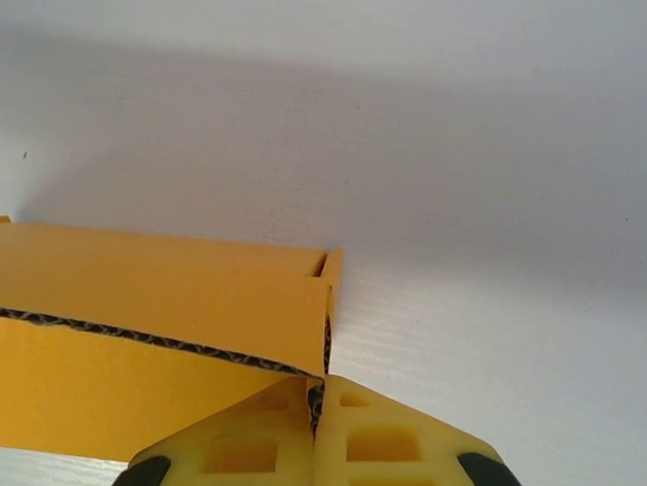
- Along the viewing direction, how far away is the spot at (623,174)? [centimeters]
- 19.5 cm
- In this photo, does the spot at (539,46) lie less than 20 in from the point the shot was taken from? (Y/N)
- Y
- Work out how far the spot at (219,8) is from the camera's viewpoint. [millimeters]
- 204 mm
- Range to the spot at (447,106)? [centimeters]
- 19.9 cm
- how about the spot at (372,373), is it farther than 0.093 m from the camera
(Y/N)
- Y
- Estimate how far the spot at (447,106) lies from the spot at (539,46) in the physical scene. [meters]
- 0.047 m
